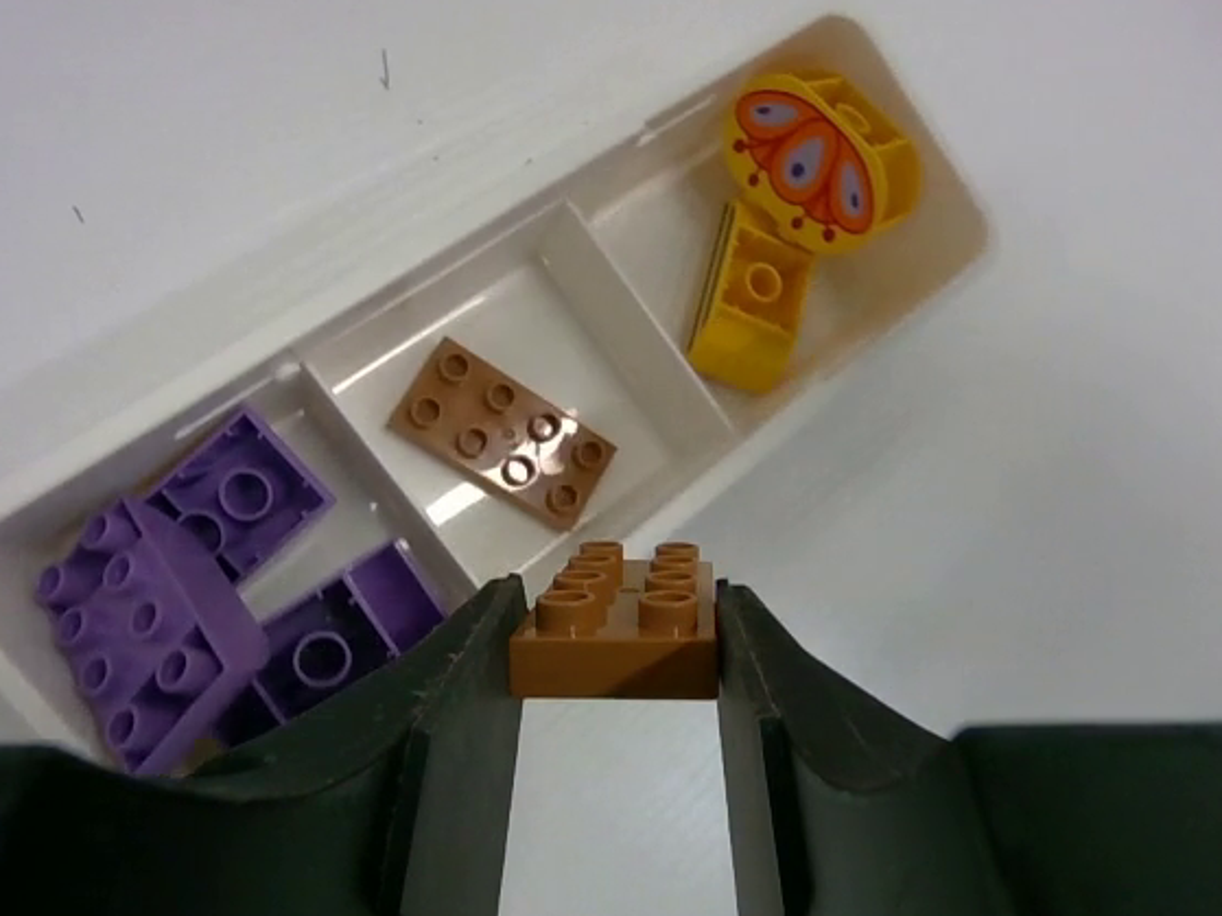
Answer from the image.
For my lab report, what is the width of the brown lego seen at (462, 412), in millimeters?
About 32 millimeters.
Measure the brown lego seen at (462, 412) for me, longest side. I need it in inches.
About 2.5 inches.
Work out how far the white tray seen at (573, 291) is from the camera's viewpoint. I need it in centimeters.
About 27.8 centimeters.
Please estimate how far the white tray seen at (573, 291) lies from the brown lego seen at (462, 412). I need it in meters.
About 0.055 meters.
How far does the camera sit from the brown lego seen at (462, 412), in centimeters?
About 25.8 centimeters.
